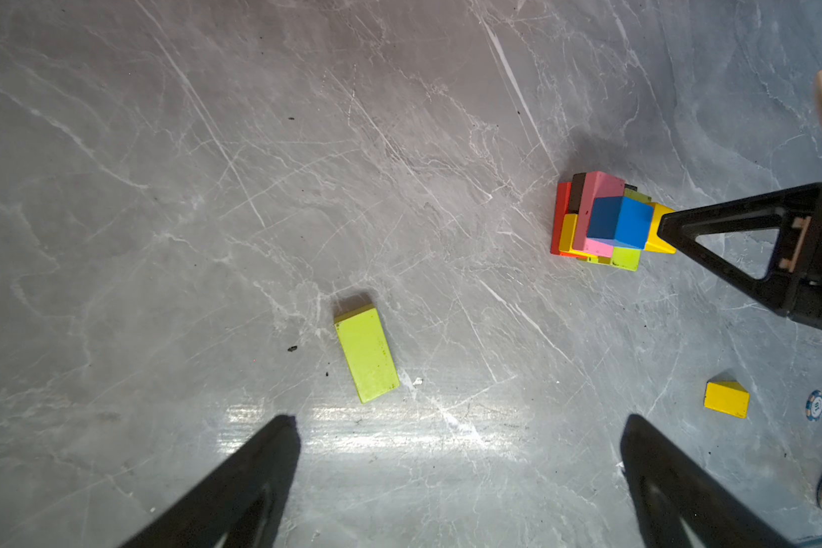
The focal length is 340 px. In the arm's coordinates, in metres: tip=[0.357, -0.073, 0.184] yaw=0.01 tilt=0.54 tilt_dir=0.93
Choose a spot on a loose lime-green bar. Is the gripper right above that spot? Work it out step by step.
Loose lime-green bar: pixel (366, 355)
Spot straight below the gripper: (379, 305)
Error right in the image ≈ -0.011 m
Error up in the image ≈ -0.031 m
Image right, in the arm's axes = (cos(yaw), sin(yaw)) = (cos(0.01), sin(0.01)) = (1.000, 0.010)
Image up, in the arm's axes = (-sin(yaw), cos(yaw)) = (-0.010, 1.000)
Move = error right · image right + error up · image up = -0.011 · (1.000, 0.010) + (-0.031) · (-0.010, 1.000) = (-0.011, -0.031) m
Goal = tip + move = (0.357, -0.073) + (-0.011, -0.031) = (0.346, -0.104) m
Length of the move = √((-0.011)² + (-0.031)²) = 0.033 m
Lined up (within 0.02 m)? 0.033 ≥ 0.02, so no
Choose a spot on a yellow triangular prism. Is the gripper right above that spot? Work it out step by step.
Yellow triangular prism: pixel (727, 399)
Spot straight below the gripper: (379, 305)
Error right in the image ≈ 0.385 m
Error up in the image ≈ -0.129 m
Image right, in the arm's axes = (cos(yaw), sin(yaw)) = (cos(0.01), sin(0.01)) = (1.000, 0.010)
Image up, in the arm's axes = (-sin(yaw), cos(yaw)) = (-0.010, 1.000)
Move = error right · image right + error up · image up = 0.385 · (1.000, 0.010) + (-0.129) · (-0.010, 1.000) = (0.386, -0.125) m
Goal = tip + move = (0.357, -0.073) + (0.386, -0.125) = (0.743, -0.198) m
Length of the move = √(0.386² + (-0.125)²) = 0.406 m
Lined up (within 0.02 m)? 0.406 ≥ 0.02, so no
